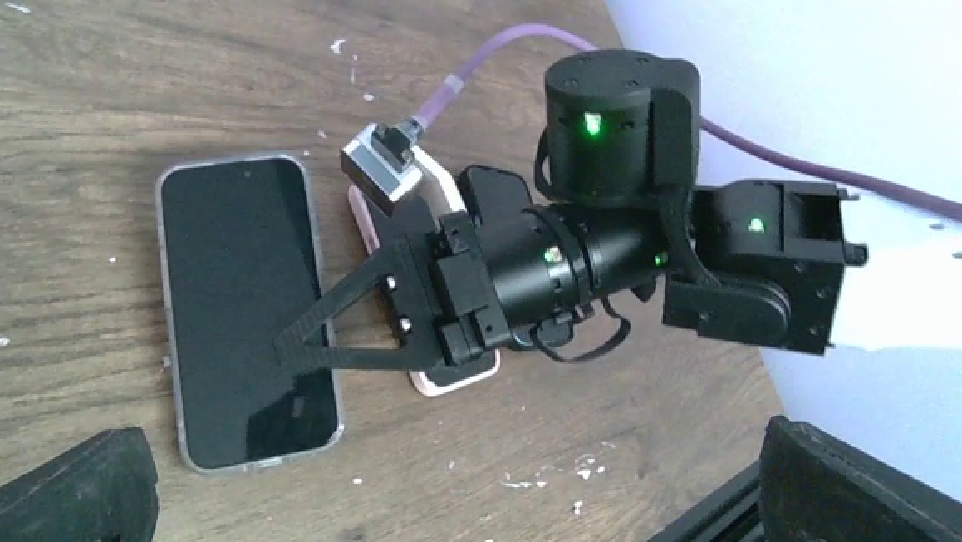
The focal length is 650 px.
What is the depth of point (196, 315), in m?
0.314
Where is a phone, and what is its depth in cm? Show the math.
Pixel: (236, 220)
Endpoints: (227, 160), (265, 465)
Size in pixels = sqrt((265 - 227)^2 + (465 - 160)^2) = 307 px
Physical size ≈ 15.6 cm
Depth = focal length * physical size / size in pixels = 650 * 15.6 / 307 = 33.0 cm
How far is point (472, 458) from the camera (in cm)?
41.5
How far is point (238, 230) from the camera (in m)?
0.335
